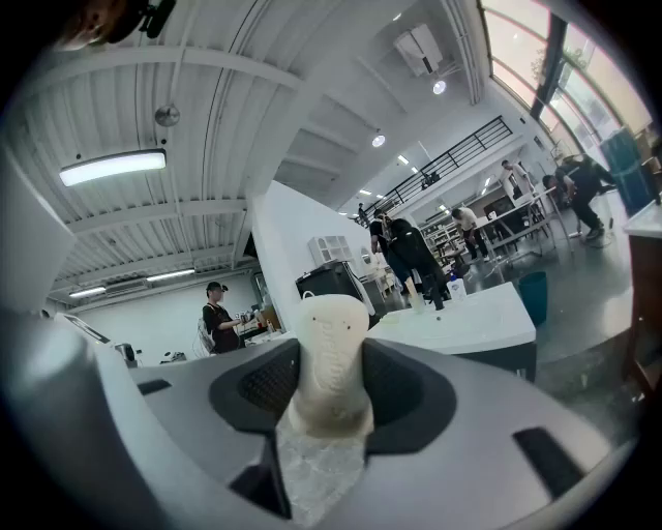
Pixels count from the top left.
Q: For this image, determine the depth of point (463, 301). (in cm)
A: 54.8
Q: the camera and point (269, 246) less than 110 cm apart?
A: nope
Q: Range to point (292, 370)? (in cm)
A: 8.4
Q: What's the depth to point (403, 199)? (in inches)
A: 222.5
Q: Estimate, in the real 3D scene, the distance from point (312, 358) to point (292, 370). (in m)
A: 0.015
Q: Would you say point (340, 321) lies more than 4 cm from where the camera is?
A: yep
